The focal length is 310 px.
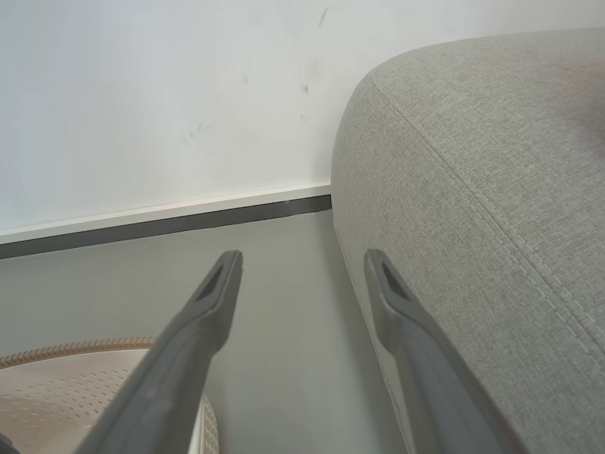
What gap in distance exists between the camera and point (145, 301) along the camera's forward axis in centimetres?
51.2

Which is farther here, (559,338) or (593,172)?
(593,172)

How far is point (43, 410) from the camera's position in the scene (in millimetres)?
345

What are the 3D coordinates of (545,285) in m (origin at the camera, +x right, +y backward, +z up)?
(0.108, -0.128, -0.026)

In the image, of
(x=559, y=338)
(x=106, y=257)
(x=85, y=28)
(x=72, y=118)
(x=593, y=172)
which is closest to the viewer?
(x=559, y=338)

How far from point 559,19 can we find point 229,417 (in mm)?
720

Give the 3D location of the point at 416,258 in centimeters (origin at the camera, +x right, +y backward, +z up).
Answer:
(7.6, -19.9, -2.1)

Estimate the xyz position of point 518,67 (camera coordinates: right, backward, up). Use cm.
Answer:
(16.5, -23.0, 12.2)

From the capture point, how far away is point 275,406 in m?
0.38

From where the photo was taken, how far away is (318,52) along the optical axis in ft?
1.45

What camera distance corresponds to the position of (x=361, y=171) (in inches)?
11.38

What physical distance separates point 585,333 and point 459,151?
4.85 inches

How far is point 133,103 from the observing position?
46.2 cm

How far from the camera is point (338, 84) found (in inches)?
18.53

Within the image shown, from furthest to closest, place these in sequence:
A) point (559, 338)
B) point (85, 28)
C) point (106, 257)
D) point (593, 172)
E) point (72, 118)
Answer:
1. point (106, 257)
2. point (72, 118)
3. point (85, 28)
4. point (593, 172)
5. point (559, 338)

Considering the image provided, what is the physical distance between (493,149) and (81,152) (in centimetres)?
57.1

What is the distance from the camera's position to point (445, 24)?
431mm

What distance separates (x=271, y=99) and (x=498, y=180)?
0.38 m

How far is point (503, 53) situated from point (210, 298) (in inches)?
12.00

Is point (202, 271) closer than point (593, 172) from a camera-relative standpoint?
No

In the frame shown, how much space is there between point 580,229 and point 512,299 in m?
0.04

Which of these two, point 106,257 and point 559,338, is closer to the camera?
point 559,338

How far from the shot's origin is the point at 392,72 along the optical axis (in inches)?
11.54
